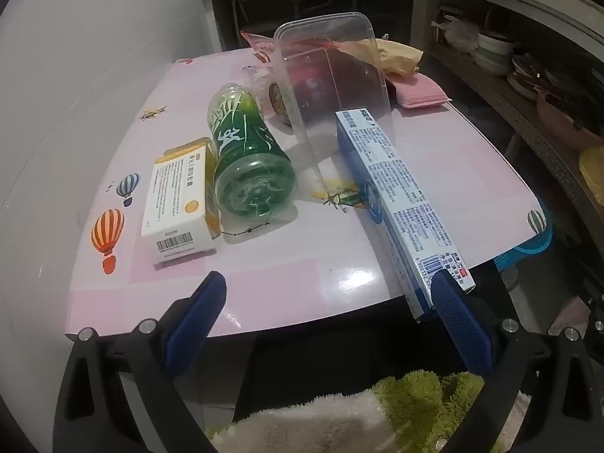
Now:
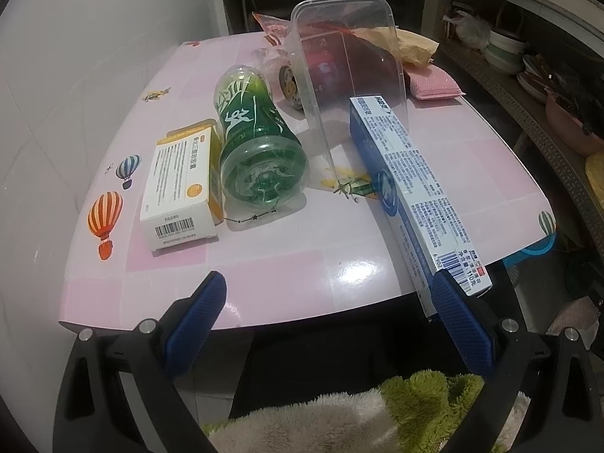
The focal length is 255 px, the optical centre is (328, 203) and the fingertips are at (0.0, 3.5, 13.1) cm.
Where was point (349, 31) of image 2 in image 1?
[334, 46]
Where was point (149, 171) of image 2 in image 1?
[149, 189]
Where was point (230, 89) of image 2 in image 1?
[222, 108]
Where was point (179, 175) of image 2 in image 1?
[177, 192]
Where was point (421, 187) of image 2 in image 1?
[403, 195]
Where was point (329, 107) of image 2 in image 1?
[318, 121]
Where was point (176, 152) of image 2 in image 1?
[174, 170]
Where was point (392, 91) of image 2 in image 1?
[377, 102]
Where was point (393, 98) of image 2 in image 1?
[379, 109]
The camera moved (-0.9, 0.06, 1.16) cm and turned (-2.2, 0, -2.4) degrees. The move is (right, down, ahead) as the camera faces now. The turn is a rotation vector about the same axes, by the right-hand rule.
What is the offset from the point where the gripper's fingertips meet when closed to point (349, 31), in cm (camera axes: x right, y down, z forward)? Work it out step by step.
Same point in image 1: (334, 46)
Lens distortion: too large to triangulate
Depth ≈ 18.6 cm
Right of the camera ≈ 1.9 cm
Down from the camera ≈ -15.1 cm
Offset = (right, down, depth) - fingertips = (1.9, -15.1, 18.6) - (0.0, 3.5, 13.1) = (1.9, -18.6, 5.5) cm
Between the fingers? no
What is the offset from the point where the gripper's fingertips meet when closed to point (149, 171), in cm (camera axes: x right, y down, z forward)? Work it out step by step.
Same point in image 1: (149, 189)
Lens distortion: too large to triangulate
Depth ≈ 21.2 cm
Right of the camera ≈ -18.3 cm
Down from the camera ≈ -3.2 cm
Offset = (right, down, depth) - fingertips = (-18.3, -3.2, 21.2) - (0.0, 3.5, 13.1) = (-18.3, -6.7, 8.1) cm
Between the fingers? no
